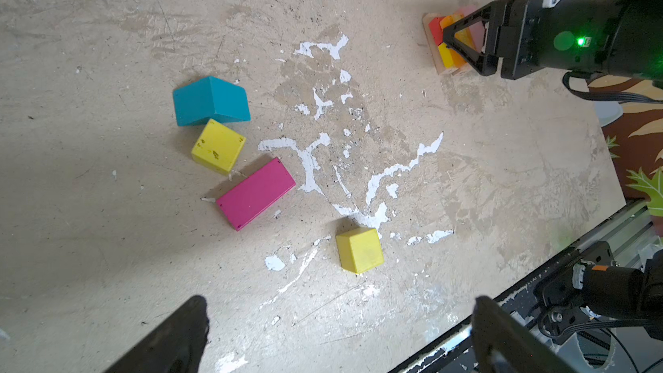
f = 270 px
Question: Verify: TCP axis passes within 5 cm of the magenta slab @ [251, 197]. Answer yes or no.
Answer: No.

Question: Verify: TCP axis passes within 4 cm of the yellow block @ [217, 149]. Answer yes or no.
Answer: No.

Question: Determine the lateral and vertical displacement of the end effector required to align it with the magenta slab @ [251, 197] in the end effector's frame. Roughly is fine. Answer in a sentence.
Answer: In the gripper's frame, pointing the fingers straight at the magenta slab @ [251, 197] calls for a shift of 7 cm to the left and 4 cm down.

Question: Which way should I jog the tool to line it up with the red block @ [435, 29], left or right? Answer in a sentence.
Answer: Compared with the jaws, the red block @ [435, 29] is off to the right.

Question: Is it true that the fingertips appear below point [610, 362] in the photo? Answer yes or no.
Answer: No.

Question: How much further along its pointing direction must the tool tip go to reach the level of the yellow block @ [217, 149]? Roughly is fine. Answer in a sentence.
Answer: Counting only the direction the gripper points, the yellow block @ [217, 149] is ahead of the jaw tips by 13 cm.

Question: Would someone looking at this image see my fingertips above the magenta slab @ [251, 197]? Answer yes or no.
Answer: No.

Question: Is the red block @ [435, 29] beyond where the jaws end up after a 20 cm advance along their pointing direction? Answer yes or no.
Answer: Yes.

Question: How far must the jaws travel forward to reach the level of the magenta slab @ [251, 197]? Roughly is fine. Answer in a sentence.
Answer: Counting only the direction the gripper points, the magenta slab @ [251, 197] is ahead of the jaw tips by 12 cm.

